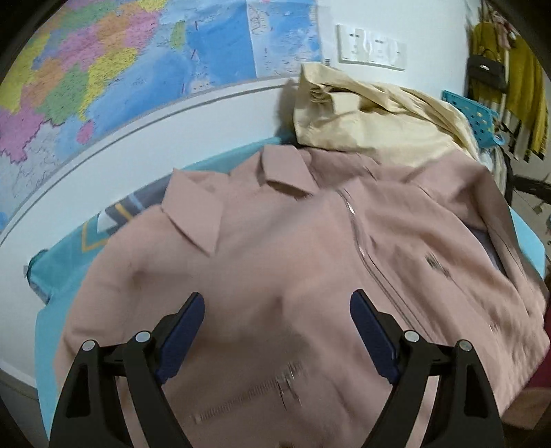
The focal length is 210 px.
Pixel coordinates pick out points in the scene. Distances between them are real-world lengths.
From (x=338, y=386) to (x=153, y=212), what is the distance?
27.0 centimetres

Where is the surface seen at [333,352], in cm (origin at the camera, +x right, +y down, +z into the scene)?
(4.5, 8.9, 14.3)

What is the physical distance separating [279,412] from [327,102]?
35.9 centimetres

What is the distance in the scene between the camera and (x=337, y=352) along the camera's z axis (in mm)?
142

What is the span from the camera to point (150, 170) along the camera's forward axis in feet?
0.929

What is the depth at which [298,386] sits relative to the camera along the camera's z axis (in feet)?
0.422

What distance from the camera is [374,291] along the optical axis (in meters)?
0.165

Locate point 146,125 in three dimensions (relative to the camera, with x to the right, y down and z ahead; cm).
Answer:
(-19.1, -16.4, 23.7)

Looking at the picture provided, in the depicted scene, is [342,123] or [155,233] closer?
[155,233]

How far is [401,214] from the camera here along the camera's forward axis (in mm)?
198

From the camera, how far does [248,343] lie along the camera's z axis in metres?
0.152

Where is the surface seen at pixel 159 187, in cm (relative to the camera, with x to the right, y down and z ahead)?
(-18.7, -8.0, 29.6)

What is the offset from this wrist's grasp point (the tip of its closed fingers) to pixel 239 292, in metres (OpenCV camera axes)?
(-0.029, 0.009, 0.033)

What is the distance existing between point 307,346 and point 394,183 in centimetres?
20.4

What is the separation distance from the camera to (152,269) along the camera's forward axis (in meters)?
0.194

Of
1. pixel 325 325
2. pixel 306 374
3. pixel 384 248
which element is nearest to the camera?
pixel 306 374

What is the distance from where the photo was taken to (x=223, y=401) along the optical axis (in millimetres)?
122

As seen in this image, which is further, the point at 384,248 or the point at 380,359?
the point at 384,248

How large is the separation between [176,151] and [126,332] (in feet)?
0.870

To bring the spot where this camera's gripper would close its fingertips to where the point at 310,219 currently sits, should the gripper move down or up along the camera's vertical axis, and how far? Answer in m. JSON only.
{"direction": "up", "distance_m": 0.052}

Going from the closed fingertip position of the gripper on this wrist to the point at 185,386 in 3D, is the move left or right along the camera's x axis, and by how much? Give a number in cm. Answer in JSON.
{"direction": "left", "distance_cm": 7.2}

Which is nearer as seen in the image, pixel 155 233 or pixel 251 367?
pixel 251 367

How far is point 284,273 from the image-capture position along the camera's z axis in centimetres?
17.2

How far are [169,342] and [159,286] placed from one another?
0.450ft

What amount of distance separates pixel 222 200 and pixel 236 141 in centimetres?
13.1

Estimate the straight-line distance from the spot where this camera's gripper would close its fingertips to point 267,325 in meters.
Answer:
0.043

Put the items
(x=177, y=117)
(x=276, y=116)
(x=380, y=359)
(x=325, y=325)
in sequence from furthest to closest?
(x=276, y=116) → (x=177, y=117) → (x=325, y=325) → (x=380, y=359)
